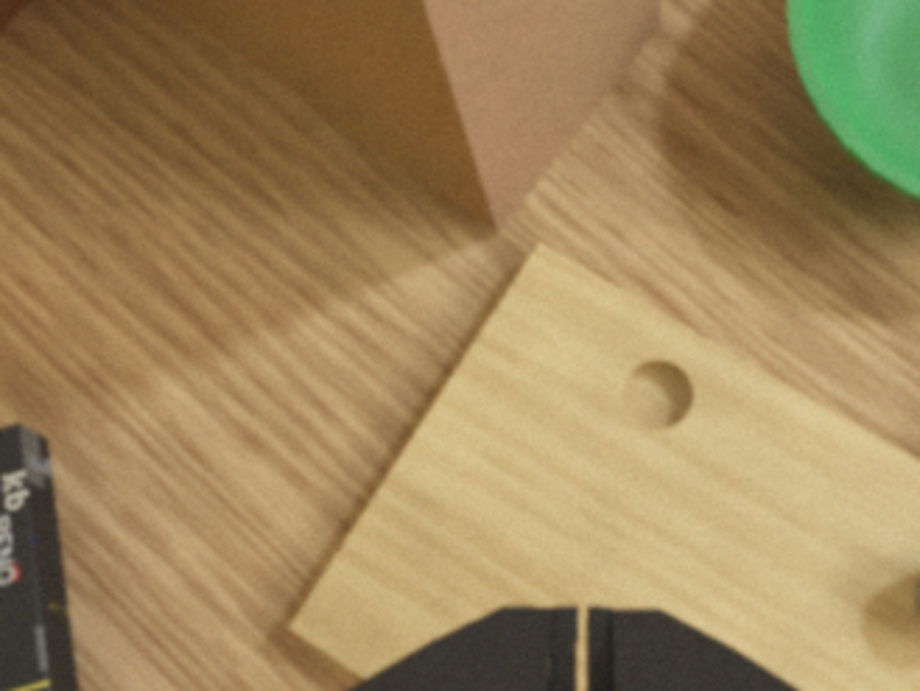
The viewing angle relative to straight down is 18 degrees.
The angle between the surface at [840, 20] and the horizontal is 44 degrees.
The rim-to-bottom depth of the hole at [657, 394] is 0.2 in.
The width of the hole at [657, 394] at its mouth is 0.6 in.
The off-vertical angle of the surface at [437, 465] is 90 degrees.
